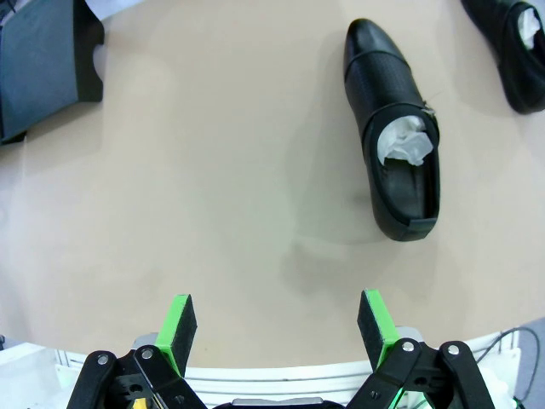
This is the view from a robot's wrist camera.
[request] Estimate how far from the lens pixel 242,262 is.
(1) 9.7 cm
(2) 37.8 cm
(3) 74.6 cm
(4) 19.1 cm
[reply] (2) 37.8 cm
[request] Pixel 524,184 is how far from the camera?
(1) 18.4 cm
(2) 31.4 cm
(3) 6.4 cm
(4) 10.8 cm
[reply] (2) 31.4 cm
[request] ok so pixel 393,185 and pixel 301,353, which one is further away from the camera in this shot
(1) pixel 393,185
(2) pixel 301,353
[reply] (2) pixel 301,353
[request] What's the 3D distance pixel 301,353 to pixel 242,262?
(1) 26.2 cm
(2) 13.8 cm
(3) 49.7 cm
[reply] (2) 13.8 cm
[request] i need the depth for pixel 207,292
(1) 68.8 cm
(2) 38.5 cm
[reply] (2) 38.5 cm
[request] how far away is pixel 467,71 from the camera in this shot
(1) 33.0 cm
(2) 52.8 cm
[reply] (1) 33.0 cm
